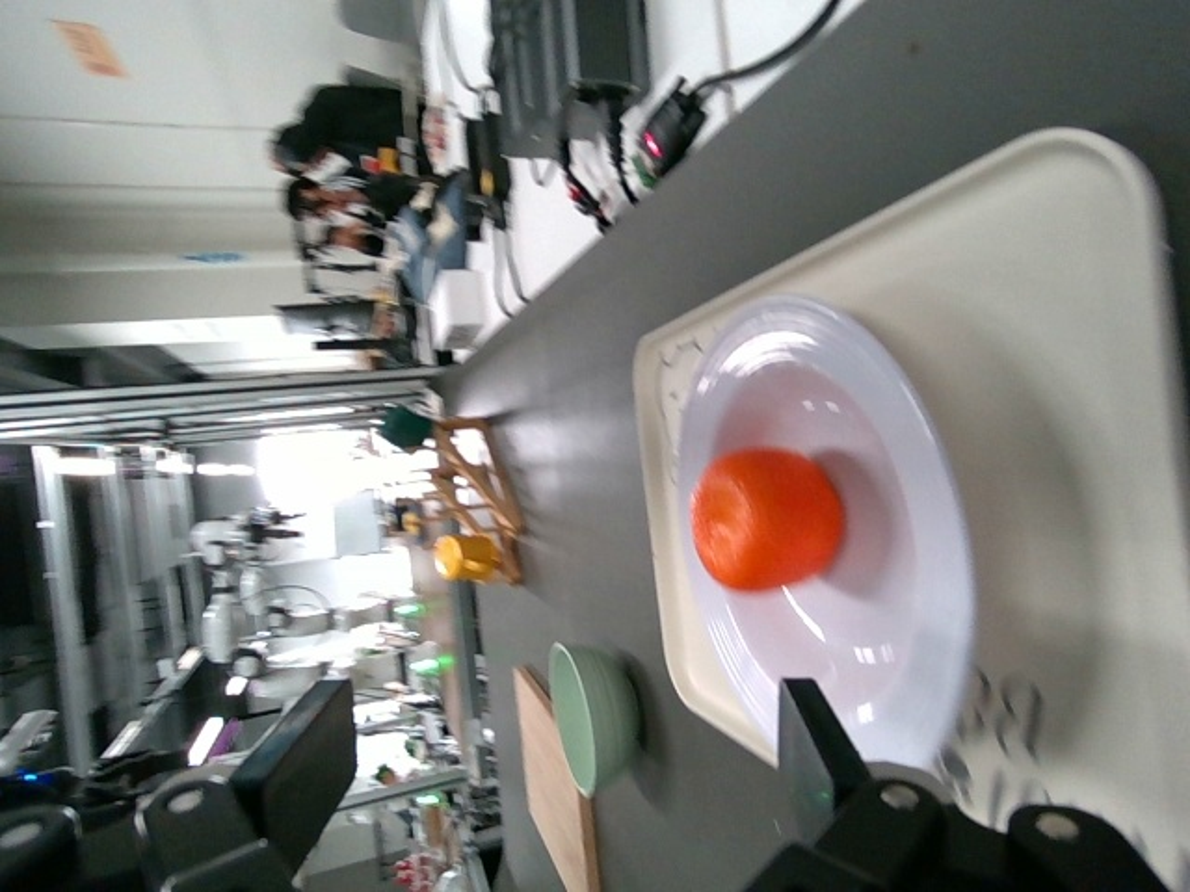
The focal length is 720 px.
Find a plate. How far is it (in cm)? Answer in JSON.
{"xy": [794, 376], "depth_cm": 34.4}
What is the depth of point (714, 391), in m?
0.40
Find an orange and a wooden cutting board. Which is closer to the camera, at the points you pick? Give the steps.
Orange: at (766, 510), depth ≈ 31.4 cm
Wooden cutting board: at (560, 809), depth ≈ 93.4 cm
Compare the depths: 31.4 < 93.4
Closer: orange
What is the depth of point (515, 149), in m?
0.69
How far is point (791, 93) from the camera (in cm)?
35.2
